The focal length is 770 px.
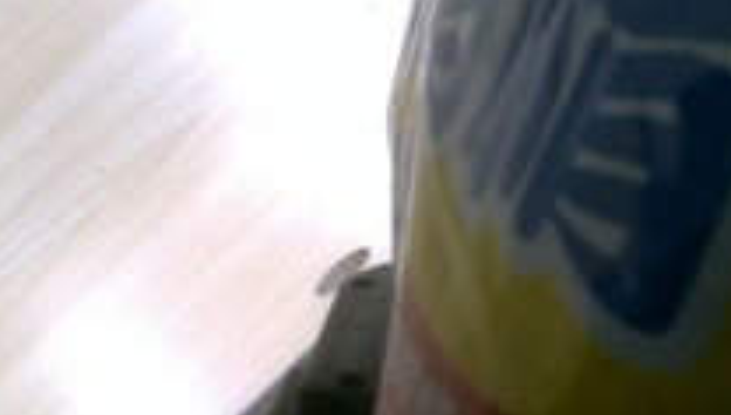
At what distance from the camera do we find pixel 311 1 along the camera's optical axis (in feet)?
0.892

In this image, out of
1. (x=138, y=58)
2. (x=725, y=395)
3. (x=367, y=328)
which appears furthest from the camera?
(x=138, y=58)

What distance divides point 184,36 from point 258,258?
13.8cm

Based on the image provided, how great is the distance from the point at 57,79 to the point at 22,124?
0.017m

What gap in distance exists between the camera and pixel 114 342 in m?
0.340

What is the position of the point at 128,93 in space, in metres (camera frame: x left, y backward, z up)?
(0.073, -0.251, 0.035)

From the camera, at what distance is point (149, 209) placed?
29.4cm

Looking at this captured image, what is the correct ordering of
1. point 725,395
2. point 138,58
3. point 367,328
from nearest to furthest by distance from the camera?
point 725,395 < point 367,328 < point 138,58

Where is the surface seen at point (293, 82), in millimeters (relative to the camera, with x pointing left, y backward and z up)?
(26, -293, 46)

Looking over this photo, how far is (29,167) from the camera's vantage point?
0.248 metres

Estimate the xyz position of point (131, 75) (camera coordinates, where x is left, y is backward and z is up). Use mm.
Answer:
(70, -247, 39)

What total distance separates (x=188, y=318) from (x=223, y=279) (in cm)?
2.5

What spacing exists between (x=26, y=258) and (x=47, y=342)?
0.053 meters

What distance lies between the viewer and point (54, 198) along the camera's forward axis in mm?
262

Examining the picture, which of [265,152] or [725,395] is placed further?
[265,152]

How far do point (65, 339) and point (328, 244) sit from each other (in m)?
0.132

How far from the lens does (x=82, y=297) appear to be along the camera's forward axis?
0.306 metres

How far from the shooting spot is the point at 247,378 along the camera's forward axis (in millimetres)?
445

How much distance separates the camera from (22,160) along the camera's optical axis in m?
0.245

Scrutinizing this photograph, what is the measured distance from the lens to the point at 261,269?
1.220ft

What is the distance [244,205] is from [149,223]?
0.042m

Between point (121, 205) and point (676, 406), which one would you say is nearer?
point (676, 406)

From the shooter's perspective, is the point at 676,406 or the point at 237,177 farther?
the point at 237,177
